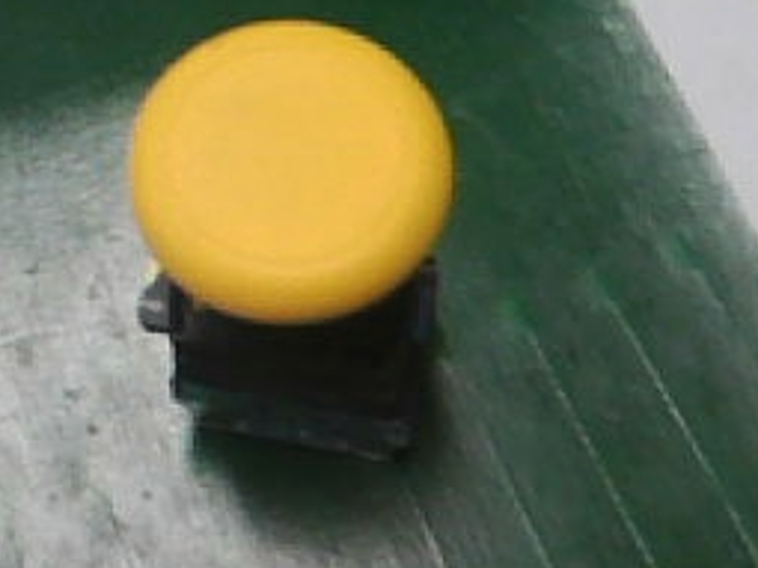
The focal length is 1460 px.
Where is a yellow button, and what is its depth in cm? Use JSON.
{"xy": [289, 144], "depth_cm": 16.3}
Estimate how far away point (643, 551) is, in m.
0.220
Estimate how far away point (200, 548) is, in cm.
21.9
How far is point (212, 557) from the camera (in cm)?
21.9
